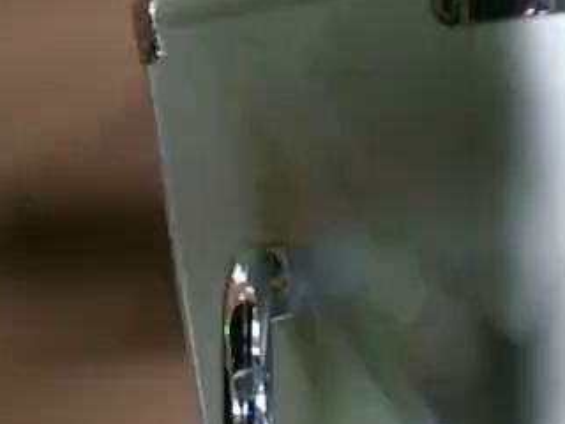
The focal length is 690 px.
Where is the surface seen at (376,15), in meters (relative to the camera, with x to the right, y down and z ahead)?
(0.022, -0.045, 0.159)

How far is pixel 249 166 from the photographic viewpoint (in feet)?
0.614

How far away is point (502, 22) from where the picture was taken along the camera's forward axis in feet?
0.434

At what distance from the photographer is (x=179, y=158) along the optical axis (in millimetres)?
201

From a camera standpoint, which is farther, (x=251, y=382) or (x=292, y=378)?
(x=292, y=378)

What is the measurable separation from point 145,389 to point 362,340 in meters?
0.261

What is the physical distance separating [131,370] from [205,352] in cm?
20.1

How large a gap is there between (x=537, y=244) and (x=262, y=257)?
72mm

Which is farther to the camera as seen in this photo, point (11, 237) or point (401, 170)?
point (11, 237)

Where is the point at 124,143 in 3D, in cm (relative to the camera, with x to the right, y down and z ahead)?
(-8.5, -3.6, 37.5)

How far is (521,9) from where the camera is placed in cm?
12.8

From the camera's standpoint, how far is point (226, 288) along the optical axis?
176mm

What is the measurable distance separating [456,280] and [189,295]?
0.337 ft

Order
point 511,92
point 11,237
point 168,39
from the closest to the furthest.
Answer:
point 511,92 < point 168,39 < point 11,237

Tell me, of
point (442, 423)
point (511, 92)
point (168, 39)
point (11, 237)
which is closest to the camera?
point (511, 92)

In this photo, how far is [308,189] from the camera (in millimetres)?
183

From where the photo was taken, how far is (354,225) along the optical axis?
17.8 centimetres

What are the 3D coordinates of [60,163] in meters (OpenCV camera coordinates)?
(-0.120, -0.026, 0.377)

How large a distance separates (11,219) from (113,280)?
0.212ft

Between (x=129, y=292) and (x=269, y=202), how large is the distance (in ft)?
0.747

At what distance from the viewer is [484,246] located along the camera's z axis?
0.145 m

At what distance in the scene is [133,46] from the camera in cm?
36.4

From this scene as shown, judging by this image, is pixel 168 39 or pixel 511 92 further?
pixel 168 39
